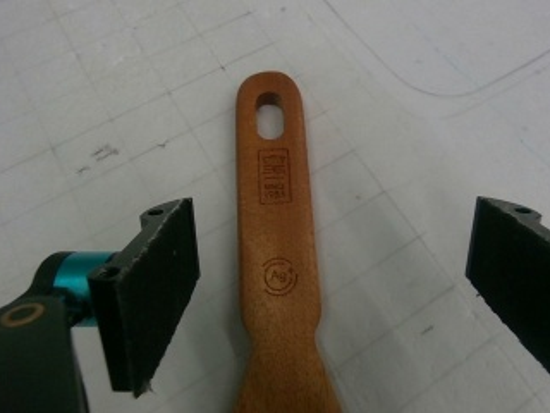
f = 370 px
(1) The spot at pixel (384,24) is how far from the camera? I need it in cm. Reply in plain English.
Solution: Relative to the camera, the spot at pixel (384,24) sits at a depth of 15.8 cm.
(2) Find the depth of the spot at pixel (525,202). I need it in cm. Reply in plain English.
Solution: The z-distance from the camera to the spot at pixel (525,202) is 13.0 cm.
(3) How far apart are the spot at pixel (281,310) and the spot at pixel (332,372) in real space, point to point? I need it in cm. Reply in plain English.
Solution: Measured point to point, the spot at pixel (281,310) and the spot at pixel (332,372) are 2.6 cm apart.
(4) distance from camera to the spot at pixel (332,372)? I need it in cm. Reply in plain English.
Solution: The estimated depth of the spot at pixel (332,372) from the camera is 11.3 cm.
(5) In this picture, how far from the camera is the spot at pixel (281,310)? I need it in cm. Reply in plain English.
Solution: In this image, the depth of the spot at pixel (281,310) is roughly 11.1 cm.
(6) For this image, determine the depth of the spot at pixel (418,358). I need it in cm. Reply in plain English.
Solution: The distance from the camera to the spot at pixel (418,358) is 11.4 cm.
(7) What's the camera depth reading for the spot at pixel (38,133)? I need it in cm. Reply in plain English.
Solution: In this image, the depth of the spot at pixel (38,133) is roughly 14.2 cm.
(8) If you stretched a string from the spot at pixel (38,133) straight to the spot at pixel (525,202), how long would it be? I need it in cm. Reply in plain English.
Solution: Taking depth into account, the spot at pixel (38,133) and the spot at pixel (525,202) are 18.1 cm apart.
